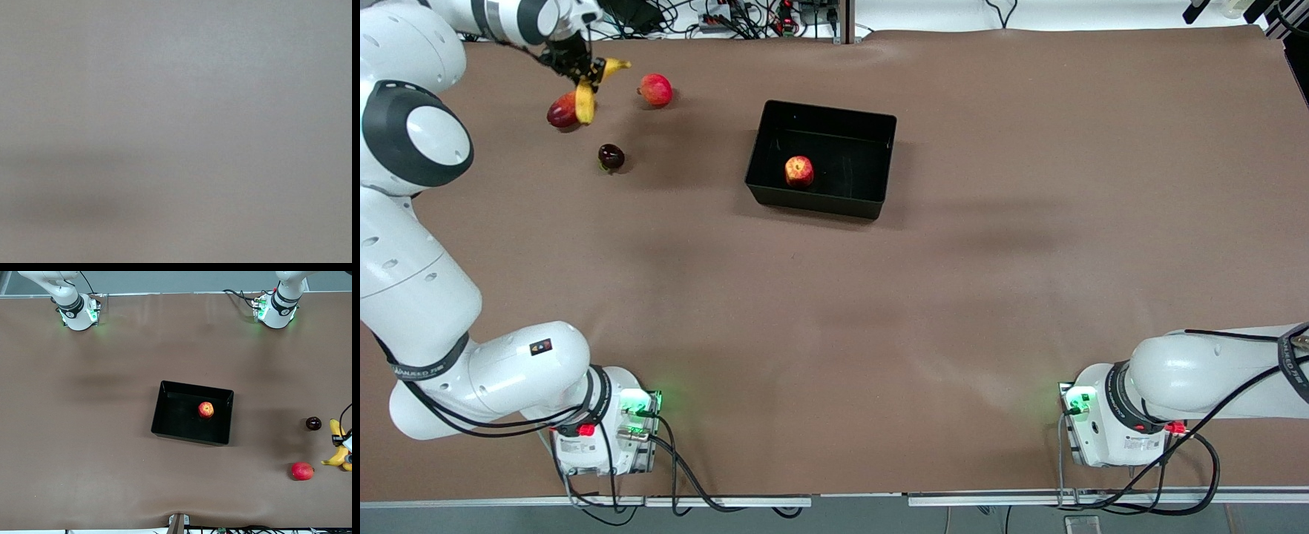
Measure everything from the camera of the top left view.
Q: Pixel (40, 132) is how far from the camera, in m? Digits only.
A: 0.623
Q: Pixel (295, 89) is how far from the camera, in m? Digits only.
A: 0.648
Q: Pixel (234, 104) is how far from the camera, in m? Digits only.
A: 0.643
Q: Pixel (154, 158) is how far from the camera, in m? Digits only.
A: 0.643
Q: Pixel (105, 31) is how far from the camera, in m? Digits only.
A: 0.614
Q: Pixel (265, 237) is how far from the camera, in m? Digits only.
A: 0.674
